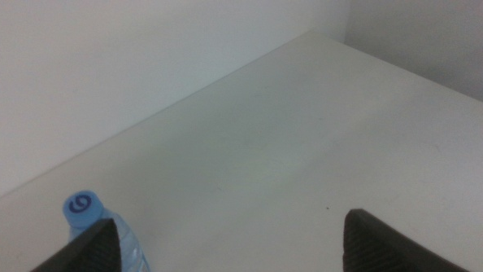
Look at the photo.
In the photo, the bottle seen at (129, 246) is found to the left of the gripper.
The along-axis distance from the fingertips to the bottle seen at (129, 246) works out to 22 centimetres.
